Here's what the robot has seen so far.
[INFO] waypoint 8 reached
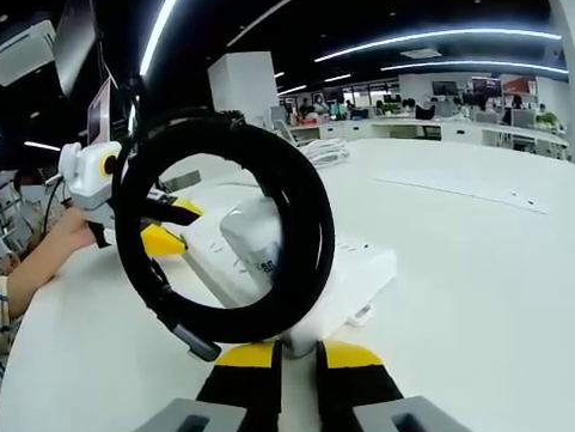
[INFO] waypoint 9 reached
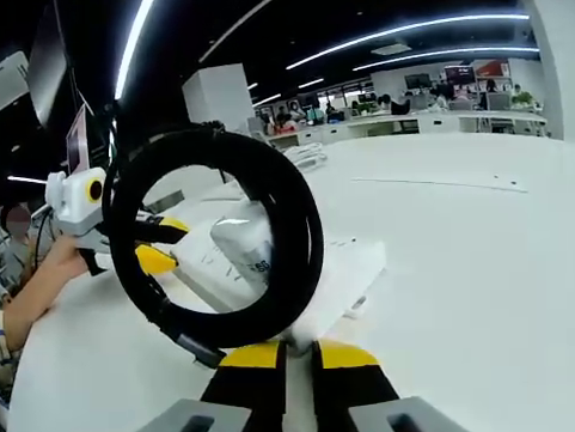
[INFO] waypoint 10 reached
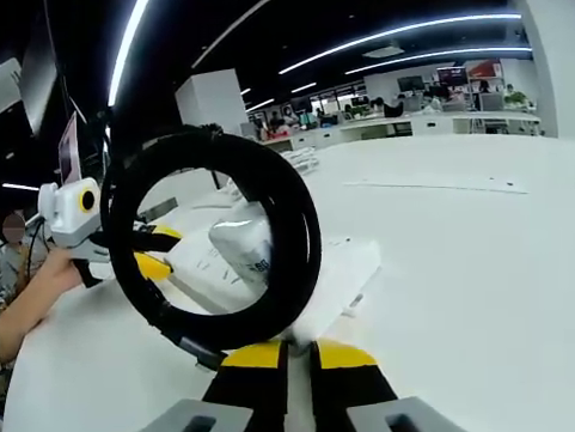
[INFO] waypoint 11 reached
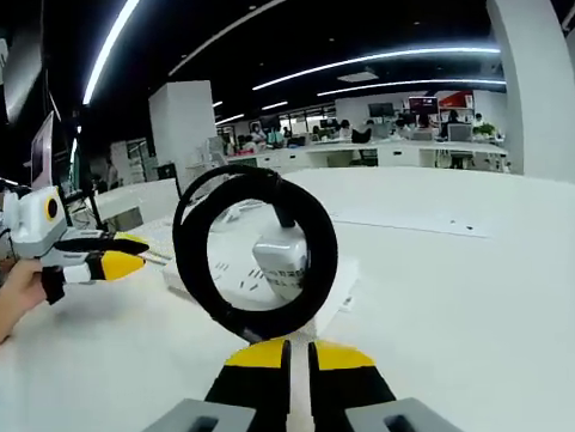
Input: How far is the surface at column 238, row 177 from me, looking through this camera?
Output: 13.3 centimeters
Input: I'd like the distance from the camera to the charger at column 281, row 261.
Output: 15.4 centimeters
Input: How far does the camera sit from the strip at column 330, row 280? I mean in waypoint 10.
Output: 13.8 centimeters
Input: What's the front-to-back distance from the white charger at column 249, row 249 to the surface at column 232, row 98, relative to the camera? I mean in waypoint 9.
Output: 493.2 centimeters
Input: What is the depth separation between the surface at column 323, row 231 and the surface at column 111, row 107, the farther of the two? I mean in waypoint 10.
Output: 366.4 centimeters
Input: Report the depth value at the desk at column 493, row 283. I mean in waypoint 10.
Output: 11.5 centimeters
